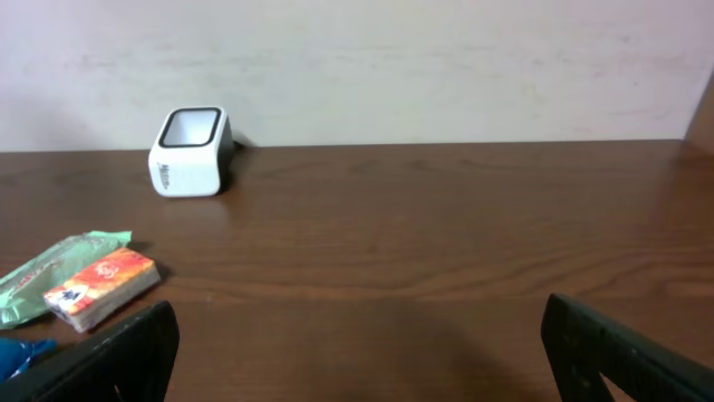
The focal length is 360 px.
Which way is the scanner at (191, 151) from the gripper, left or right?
Left.
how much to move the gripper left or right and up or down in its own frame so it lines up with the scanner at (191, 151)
20.5 centimeters left and 6.1 centimeters down.
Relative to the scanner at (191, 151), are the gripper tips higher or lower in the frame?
Lower.
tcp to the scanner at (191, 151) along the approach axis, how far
Roughly 36.1 centimeters.
